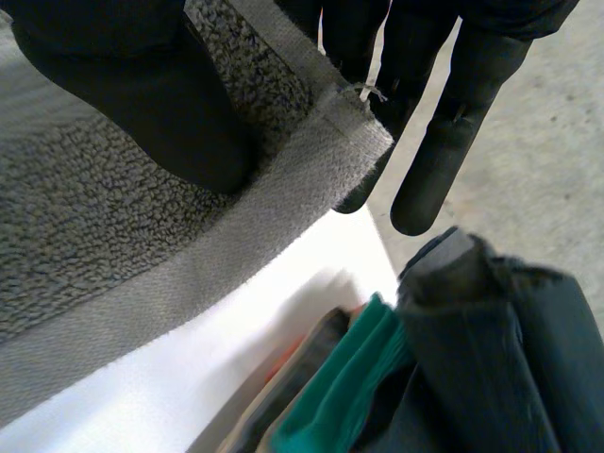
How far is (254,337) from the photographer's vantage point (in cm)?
25.0

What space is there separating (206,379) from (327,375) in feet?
0.22

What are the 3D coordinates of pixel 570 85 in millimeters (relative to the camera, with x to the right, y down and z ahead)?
(325, -165, 440)

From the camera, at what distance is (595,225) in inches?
18.21

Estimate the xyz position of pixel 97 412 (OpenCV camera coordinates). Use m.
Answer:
(-0.084, 0.079, 0.153)

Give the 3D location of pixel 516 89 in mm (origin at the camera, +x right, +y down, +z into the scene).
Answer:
(274, -169, 463)

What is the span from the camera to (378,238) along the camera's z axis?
577mm

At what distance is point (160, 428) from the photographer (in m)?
0.17

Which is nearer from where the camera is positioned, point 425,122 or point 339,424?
point 339,424

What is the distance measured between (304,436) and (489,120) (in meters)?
0.47

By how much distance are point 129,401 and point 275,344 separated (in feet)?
0.38

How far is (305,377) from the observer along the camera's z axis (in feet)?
0.69

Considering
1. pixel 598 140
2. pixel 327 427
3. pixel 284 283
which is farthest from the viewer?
pixel 598 140

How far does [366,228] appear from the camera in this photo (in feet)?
1.77

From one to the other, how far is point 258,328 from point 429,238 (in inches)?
14.65

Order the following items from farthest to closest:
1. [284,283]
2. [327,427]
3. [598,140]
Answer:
1. [598,140]
2. [284,283]
3. [327,427]

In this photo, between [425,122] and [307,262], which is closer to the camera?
[307,262]

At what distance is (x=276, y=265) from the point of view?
302 millimetres

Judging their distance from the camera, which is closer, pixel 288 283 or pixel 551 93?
pixel 288 283

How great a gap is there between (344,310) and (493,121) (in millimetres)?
355

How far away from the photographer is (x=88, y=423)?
149mm

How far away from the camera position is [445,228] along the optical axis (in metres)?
0.54

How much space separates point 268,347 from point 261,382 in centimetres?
2.5
